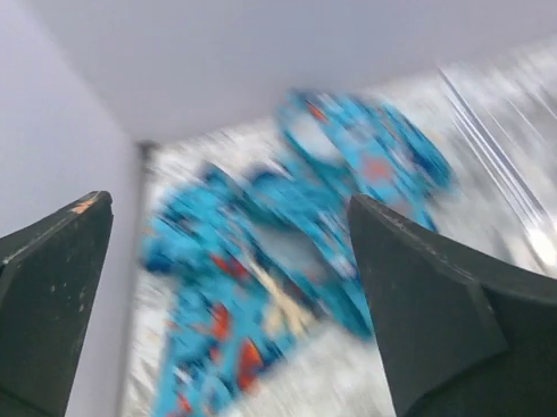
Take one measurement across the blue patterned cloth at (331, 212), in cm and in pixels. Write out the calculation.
Physical span: about 42.3 cm
Edges: (165, 353), (423, 136)
Span in the image = sqrt((423 - 165)^2 + (353 - 136)^2) = 337 px
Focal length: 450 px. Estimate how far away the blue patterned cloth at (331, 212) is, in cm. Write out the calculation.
Depth = focal length * physical span / span in the image = 450 * 42.3 / 337 = 56.5 cm
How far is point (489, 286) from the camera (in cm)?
7.2
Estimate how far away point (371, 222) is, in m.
0.128
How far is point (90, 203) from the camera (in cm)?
13.2
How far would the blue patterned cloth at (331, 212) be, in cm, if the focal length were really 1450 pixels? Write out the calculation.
Depth = focal length * physical span / span in the image = 1450 * 42.3 / 337 = 182.0 cm
